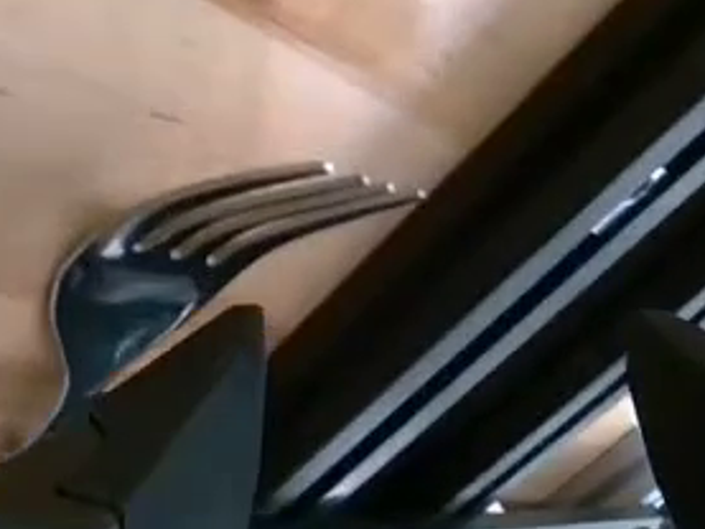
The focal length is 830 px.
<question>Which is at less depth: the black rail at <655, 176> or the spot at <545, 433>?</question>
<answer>The black rail at <655, 176></answer>
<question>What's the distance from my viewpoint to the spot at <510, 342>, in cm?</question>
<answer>14.4 centimeters</answer>
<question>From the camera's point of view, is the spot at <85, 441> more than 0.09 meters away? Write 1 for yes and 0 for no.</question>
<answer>0</answer>
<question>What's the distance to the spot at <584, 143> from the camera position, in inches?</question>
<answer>4.8 inches</answer>
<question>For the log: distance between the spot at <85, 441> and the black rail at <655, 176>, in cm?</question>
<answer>9.4 centimeters</answer>
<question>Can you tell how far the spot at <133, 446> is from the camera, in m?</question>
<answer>0.069 meters</answer>
